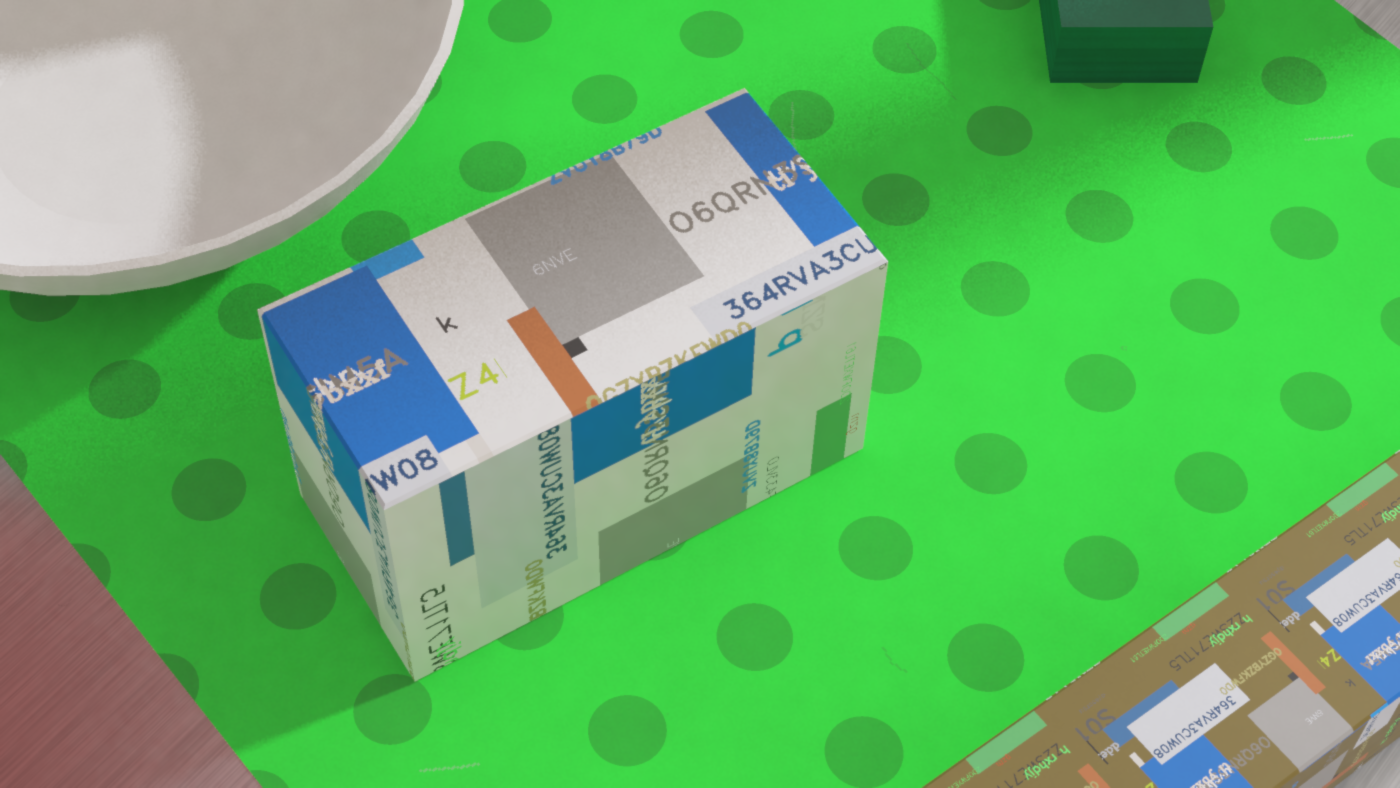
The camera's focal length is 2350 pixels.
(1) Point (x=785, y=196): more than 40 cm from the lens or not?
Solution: yes
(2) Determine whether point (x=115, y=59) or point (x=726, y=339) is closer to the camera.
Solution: point (x=726, y=339)
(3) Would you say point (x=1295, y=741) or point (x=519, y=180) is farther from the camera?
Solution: point (x=519, y=180)
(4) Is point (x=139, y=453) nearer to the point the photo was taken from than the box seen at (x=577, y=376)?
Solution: no
